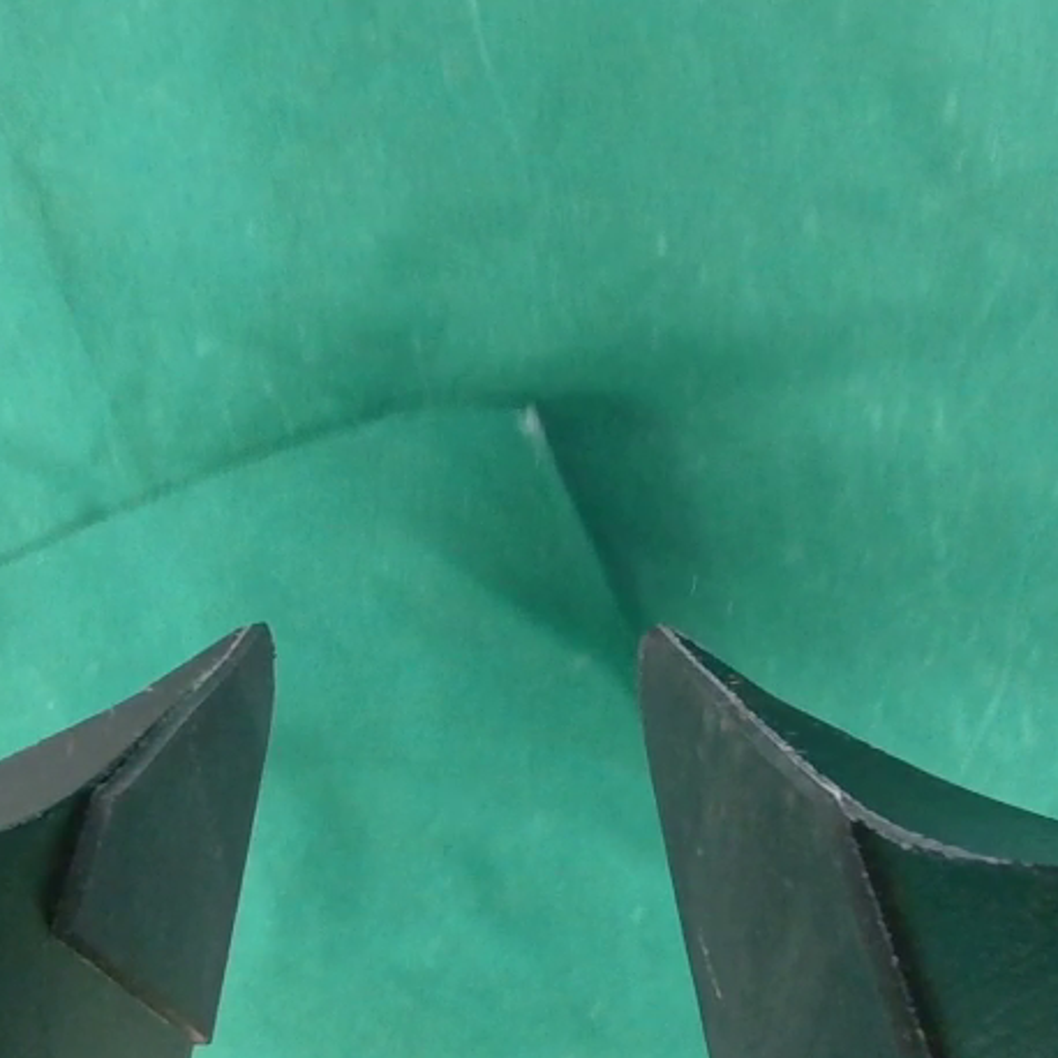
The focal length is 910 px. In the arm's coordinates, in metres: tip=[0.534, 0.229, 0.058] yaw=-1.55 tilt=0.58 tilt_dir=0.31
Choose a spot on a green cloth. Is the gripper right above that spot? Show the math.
Green cloth: pixel (460, 329)
Where the gripper would land: (488, 572)
Error right in the picture ≈ -0.005 m
Error up in the picture ≈ 0.048 m
Picture right, in the arm's axes = (cos(yaw), sin(yaw)) = (cos(-1.55), sin(-1.55)) = (0.021, -1.000)
Picture up, in the arm's axes = (-sin(yaw), cos(yaw)) = (1.000, 0.021)
Move = error right × picture right + error up × picture up = -0.005 × (0.021, -1.000) + 0.048 × (1.000, 0.021) = (0.048, 0.006) m
Target = tip + move = (0.534, 0.229) + (0.048, 0.006) = (0.582, 0.235) m
Distance to move = √(0.048² + 0.006²) = 0.048 m
Lined up (within 0.02 m)? 0.048 ≥ 0.02, so no
